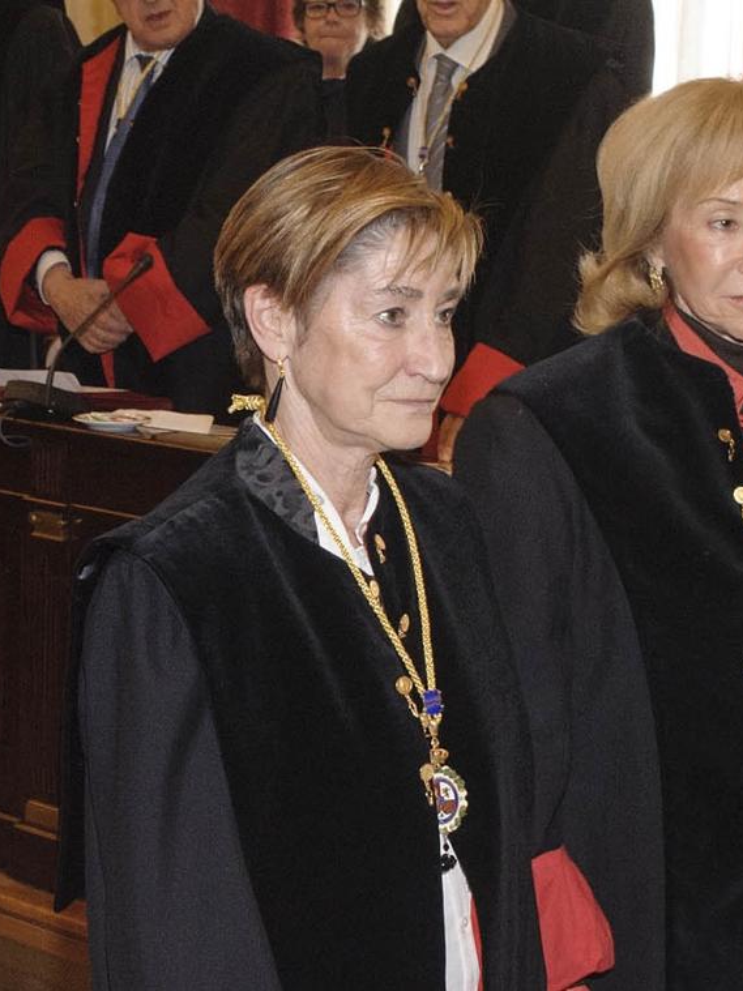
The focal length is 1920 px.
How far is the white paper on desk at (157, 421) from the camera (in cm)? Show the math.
Edge pixels: (114, 415), (213, 426)
Real size ≈ 19.3 cm
Size in pixels = sqrt((213 - 114)^2 + (426 - 415)^2) = 100 px
Depth = focal length * real size / size in pixels = 1920 * 19.3 / 100 = 370.6 cm
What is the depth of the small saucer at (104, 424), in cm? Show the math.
Edge pixels: (73, 419), (143, 425)
Real size ≈ 13.5 cm
Size in pixels = sqrt((143 - 73)^2 + (425 - 419)^2) = 70 px
Depth = focal length * real size / size in pixels = 1920 * 13.5 / 70 = 370.3 cm
